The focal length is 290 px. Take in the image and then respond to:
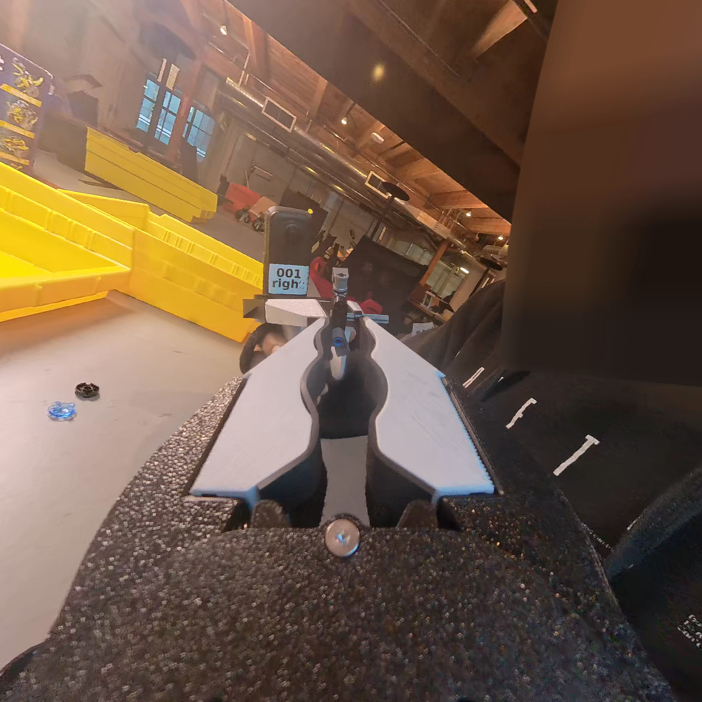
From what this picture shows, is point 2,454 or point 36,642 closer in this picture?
point 36,642

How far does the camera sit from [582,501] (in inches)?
6.86

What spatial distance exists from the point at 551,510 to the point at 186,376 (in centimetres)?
36.7

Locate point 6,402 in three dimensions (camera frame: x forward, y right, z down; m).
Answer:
(0.216, -0.253, 0.038)

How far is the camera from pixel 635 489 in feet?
0.53

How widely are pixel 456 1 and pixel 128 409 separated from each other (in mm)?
4230

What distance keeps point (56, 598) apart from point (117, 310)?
1.139 feet

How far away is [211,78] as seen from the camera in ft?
14.46

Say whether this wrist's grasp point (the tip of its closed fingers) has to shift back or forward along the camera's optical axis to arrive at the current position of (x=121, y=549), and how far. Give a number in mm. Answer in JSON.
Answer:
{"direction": "back", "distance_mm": 99}

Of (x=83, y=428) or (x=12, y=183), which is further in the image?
(x=12, y=183)

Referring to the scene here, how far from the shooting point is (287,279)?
296 mm

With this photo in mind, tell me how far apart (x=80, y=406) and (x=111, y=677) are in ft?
0.92

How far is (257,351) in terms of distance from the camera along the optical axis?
10.72 inches

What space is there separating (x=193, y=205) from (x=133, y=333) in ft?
2.12

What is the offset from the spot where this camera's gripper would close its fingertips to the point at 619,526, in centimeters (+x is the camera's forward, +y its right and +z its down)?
(0.7, 14.5, 10.9)

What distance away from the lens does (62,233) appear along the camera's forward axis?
37.8cm

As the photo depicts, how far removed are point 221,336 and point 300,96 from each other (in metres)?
6.12

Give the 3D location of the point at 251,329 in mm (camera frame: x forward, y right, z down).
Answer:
(474, -161, -35)

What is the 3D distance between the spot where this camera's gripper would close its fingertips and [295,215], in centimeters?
17.0

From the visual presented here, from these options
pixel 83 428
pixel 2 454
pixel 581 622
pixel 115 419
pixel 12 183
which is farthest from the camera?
pixel 12 183

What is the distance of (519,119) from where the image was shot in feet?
11.11

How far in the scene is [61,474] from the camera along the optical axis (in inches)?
7.60

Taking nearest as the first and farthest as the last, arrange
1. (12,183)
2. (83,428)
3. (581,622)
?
(581,622) → (83,428) → (12,183)

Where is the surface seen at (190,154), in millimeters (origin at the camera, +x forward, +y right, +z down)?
(2608, -1423, -1737)

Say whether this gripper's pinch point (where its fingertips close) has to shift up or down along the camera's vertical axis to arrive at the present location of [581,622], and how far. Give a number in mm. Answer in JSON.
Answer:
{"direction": "down", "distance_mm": 54}

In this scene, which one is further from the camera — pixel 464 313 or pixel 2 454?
pixel 464 313

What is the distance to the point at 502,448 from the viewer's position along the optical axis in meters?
0.07
